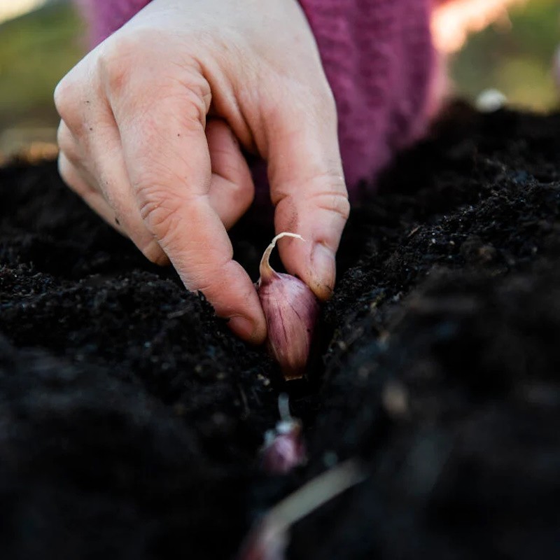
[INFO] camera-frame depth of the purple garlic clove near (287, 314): 270 mm
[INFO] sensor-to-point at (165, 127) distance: 270 mm
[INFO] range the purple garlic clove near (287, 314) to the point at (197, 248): 32 mm
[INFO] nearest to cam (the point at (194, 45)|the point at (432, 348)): the point at (432, 348)
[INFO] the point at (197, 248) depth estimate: 274 mm
